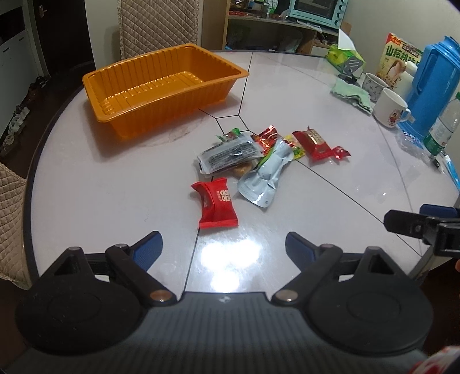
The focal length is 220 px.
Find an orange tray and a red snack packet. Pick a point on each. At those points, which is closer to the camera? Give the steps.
Orange tray: pixel (136, 94), depth ≈ 40.3 cm
Red snack packet: pixel (218, 211), depth ≈ 24.1 cm
Comparison: 24.1 < 40.3
Closer to the camera: red snack packet
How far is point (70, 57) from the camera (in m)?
1.924
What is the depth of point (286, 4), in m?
0.926
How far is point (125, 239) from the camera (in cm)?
22.9
